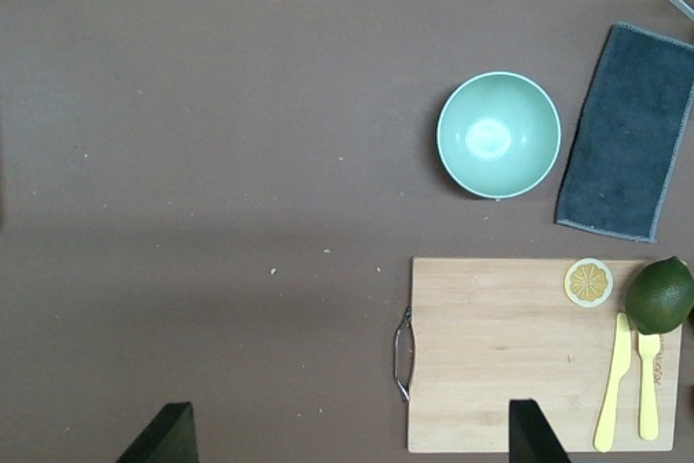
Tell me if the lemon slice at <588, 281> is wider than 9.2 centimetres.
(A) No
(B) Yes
A
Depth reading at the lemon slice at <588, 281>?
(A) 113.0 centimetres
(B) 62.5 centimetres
B
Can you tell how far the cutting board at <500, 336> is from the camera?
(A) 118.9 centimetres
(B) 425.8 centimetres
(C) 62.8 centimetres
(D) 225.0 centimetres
C
